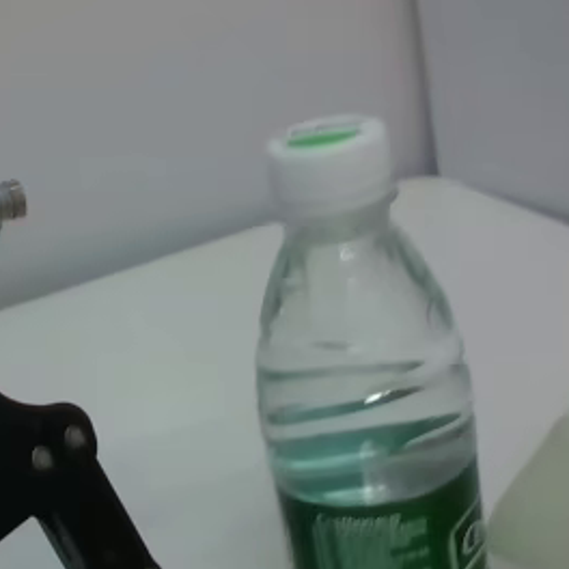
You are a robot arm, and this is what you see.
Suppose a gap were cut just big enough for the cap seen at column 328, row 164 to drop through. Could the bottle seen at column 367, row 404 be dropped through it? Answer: No
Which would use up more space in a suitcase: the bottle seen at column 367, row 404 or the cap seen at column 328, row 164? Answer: The bottle
